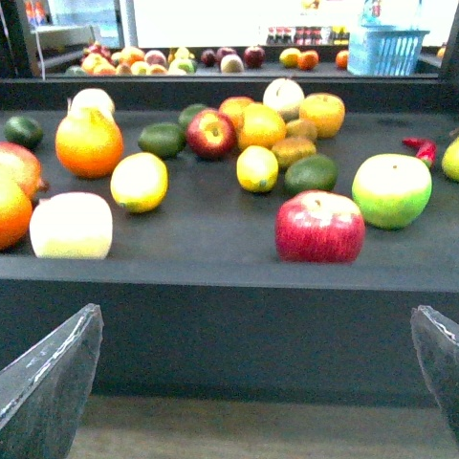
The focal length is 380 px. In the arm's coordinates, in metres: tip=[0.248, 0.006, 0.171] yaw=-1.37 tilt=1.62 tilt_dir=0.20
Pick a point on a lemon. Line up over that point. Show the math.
Lemon: at (258, 169)
Spot straight below the gripper: below the image
Gap right in the image ≈ 0.036 m
Gap up in the image ≈ 0.416 m
Image right, in the arm's axes = (cos(yaw), sin(yaw)) = (cos(-1.37), sin(-1.37)) = (0.199, -0.980)
Image up, in the arm's axes = (-sin(yaw), cos(yaw)) = (0.980, 0.199)
Move = gap right × image right + gap up × image up = 0.036 × (0.199, -0.980) + 0.416 × (0.980, 0.199) = (0.415, 0.048) m
New position = tip + move = (0.248, 0.006) + (0.415, 0.048) = (0.663, 0.054) m
Distance to move = √(0.415² + 0.048²) = 0.418 m
Already lined up (within 0.02 m)? 0.418 ≥ 0.02, so no
